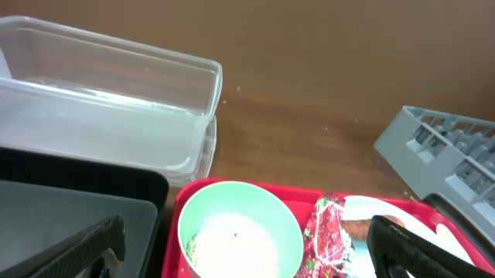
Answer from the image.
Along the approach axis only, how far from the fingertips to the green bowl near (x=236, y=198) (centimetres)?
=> 15.6 centimetres
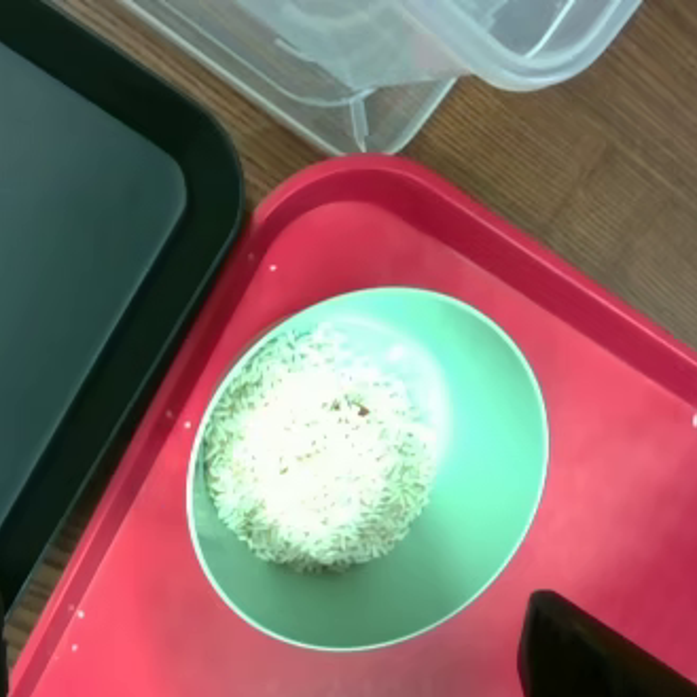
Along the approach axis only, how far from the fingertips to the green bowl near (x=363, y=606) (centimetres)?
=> 11.3 centimetres
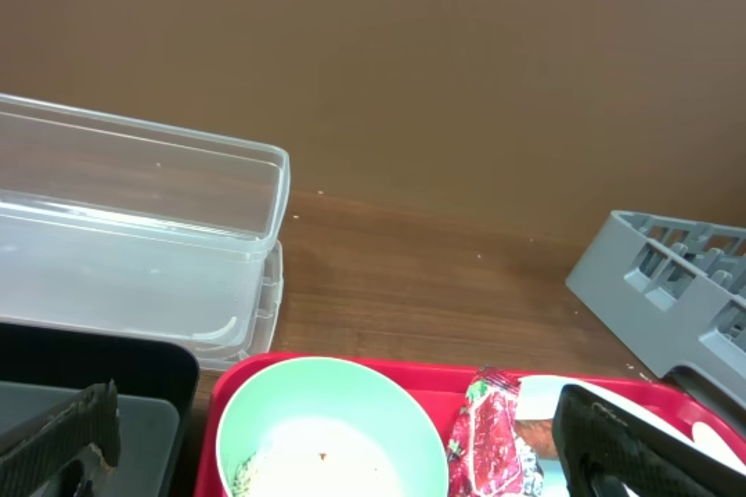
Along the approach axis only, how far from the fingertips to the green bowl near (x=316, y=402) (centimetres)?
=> 14.1 centimetres
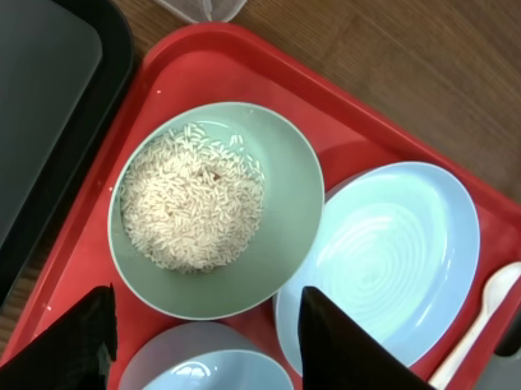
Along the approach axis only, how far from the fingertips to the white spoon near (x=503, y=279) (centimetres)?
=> 21.3 centimetres
